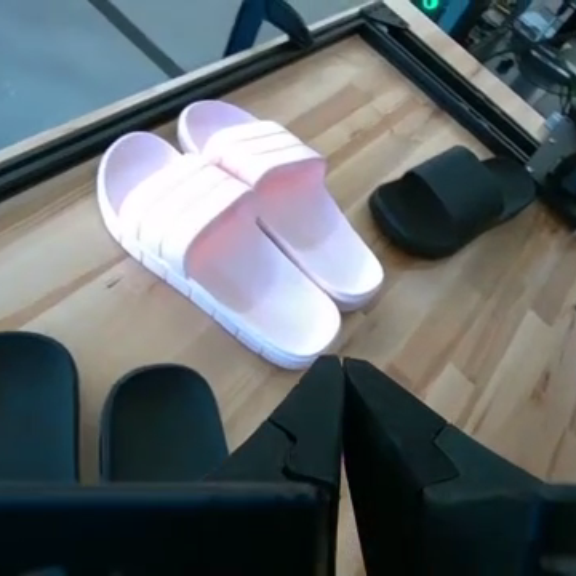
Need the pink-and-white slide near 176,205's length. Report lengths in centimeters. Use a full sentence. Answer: In the real world, the longest dimension of the pink-and-white slide near 176,205 is about 24.4 cm.
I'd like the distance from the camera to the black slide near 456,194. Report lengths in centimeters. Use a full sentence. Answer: The black slide near 456,194 sits 54.6 cm from the camera.
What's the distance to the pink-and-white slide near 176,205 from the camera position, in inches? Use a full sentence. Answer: The range from the camera to the pink-and-white slide near 176,205 is 15.7 in.
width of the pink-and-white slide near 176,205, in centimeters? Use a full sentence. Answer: The true width of the pink-and-white slide near 176,205 is 9.7 cm.
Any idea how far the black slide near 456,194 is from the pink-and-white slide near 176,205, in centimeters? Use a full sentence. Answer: The distance separating the black slide near 456,194 and the pink-and-white slide near 176,205 is roughly 30.0 cm.
